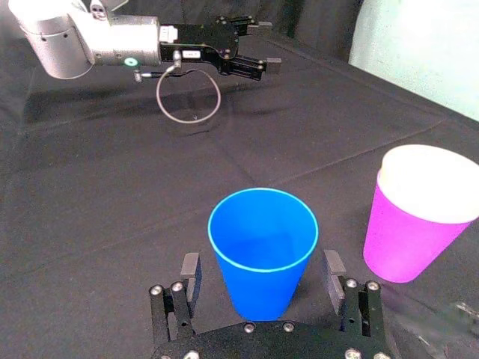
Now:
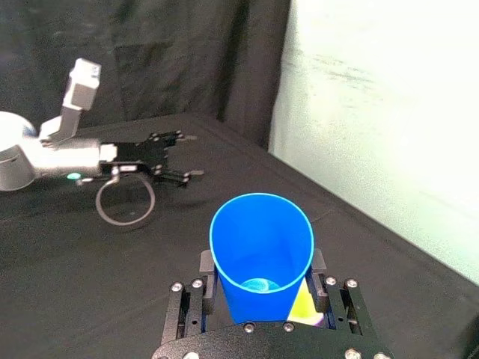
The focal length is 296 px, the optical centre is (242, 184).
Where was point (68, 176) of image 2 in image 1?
[125, 60]
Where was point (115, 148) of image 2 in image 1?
[177, 30]
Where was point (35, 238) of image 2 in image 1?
[94, 138]
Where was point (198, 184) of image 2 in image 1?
[269, 93]
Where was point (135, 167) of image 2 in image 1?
[199, 54]
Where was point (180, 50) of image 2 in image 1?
out of view
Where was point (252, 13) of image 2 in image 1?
out of view
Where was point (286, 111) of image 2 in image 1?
[369, 28]
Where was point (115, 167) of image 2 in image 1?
[177, 52]
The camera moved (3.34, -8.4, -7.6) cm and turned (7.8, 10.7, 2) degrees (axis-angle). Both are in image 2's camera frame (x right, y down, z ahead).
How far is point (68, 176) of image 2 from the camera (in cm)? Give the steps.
In image 1: (125, 60)
Lens distortion: small
Without the rotation = (125, 60) rotated by (-7.8, -10.7, -2) degrees = (59, 101)
Disparity in y = 101 - 176 = -75 px
Pixels from centre = 101 - 184 = -83 px
Depth = (focal length * move down - pixels from centre * move ahead) / disparity = (296 * (-8.4) - (-83) * (-7.6)) / (-75) = (-2486.4 - 630.8) / (-75) = -3117.2 / (-75) = 41.6 cm
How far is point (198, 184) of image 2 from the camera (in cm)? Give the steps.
In image 1: (269, 93)
Lens distortion: small
Without the rotation = (269, 93) rotated by (-7.8, -10.7, -2) degrees = (211, 136)
Disparity in y = 136 - 184 = -48 px
Pixels from centre = 136 - 184 = -48 px
Depth = (focal length * move down - pixels from centre * move ahead) / disparity = (296 * (-8.4) - (-48) * (-7.6)) / (-48) = (-2486.4 - 364.8) / (-48) = -2851.2 / (-48) = 59.4 cm
